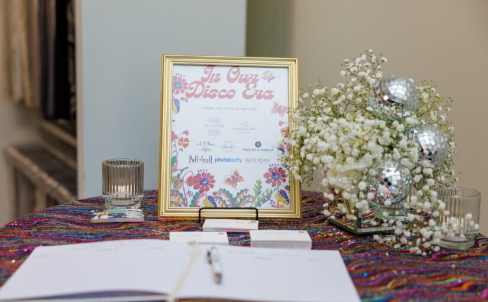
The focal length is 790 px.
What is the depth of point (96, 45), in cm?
161.0
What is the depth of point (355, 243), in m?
1.191
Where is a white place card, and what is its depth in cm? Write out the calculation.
Location: (281, 238)
Endpoints: (251, 237), (311, 240)
Span in the image = √((311 − 251)² + (240 − 237)²) = 60 px
Real span ≈ 8.9 cm
Depth = focal length × real span / span in the image = 790 × 8.9 / 60 = 117.2 cm
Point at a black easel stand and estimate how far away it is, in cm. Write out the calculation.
Location: (224, 208)
Endpoints: (198, 212), (257, 209)
Span in the image = √((257 − 198)² + (212 − 209)²) = 59 px
Real span ≈ 9.4 cm
Depth = focal length × real span / span in the image = 790 × 9.4 / 59 = 125.9 cm
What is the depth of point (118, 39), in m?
1.619
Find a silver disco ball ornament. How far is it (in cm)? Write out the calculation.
Location: (394, 96)
Endpoints: (369, 96), (418, 97)
Span in the image = √((418 − 369)² + (97 − 96)²) = 49 px
Real span ≈ 7.5 cm
Depth = focal length × real span / span in the image = 790 × 7.5 / 49 = 120.9 cm
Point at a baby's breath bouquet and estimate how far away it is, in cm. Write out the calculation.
Location: (371, 142)
Endpoints: (316, 85), (445, 227)
Span in the image = √((445 − 316)² + (227 − 85)²) = 192 px
Real span ≈ 29.2 cm
Depth = focal length × real span / span in the image = 790 × 29.2 / 192 = 120.1 cm
